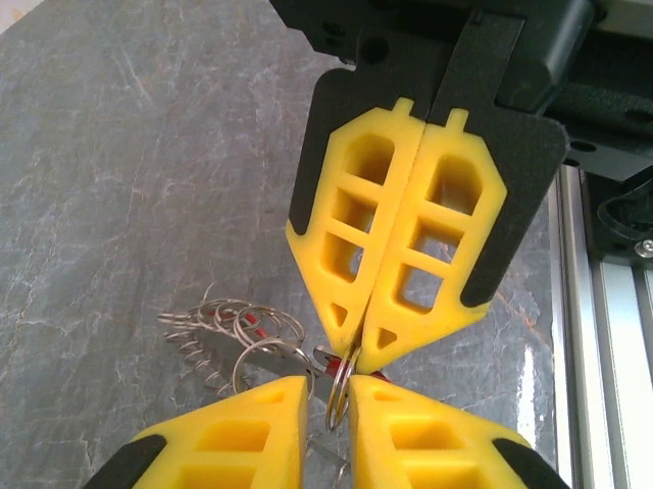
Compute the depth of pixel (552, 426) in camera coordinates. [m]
About 0.243 m.
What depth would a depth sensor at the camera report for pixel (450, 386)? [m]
I'd say 0.259 m.
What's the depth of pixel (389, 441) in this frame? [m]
That's 0.063 m.
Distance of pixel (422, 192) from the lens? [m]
0.086 m, roughly.
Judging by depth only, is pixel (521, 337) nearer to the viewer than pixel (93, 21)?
yes
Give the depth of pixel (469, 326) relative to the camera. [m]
That's 0.280 m.
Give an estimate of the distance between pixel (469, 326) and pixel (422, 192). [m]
Straight line: 0.221 m.
